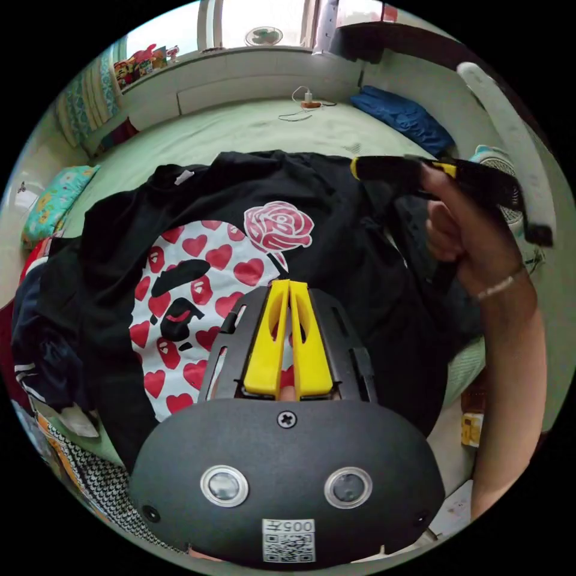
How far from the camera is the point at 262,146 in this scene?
0.307 metres

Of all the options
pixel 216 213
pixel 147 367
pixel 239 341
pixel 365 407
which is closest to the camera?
pixel 365 407

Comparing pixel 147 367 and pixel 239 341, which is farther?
pixel 147 367

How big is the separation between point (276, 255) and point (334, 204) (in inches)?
5.07

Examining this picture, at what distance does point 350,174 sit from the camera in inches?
10.89

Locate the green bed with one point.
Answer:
(240, 129)

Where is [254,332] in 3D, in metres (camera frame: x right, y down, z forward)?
(-0.019, 0.020, 0.083)

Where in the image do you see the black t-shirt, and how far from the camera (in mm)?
(360, 282), 195 mm

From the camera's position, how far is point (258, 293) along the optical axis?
108mm

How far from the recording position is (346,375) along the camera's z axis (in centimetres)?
6.5

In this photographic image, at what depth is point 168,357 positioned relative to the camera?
174 millimetres

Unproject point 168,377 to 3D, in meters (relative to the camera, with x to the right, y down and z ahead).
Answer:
(-0.157, 0.107, 0.166)

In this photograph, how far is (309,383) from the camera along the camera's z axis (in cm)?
6.4

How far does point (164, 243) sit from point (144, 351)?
0.160 metres

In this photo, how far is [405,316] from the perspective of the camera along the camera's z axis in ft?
0.596

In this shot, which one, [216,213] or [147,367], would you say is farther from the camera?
[216,213]

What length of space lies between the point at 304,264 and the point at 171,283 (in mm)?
183

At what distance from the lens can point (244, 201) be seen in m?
0.241

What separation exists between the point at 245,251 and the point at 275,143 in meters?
0.325
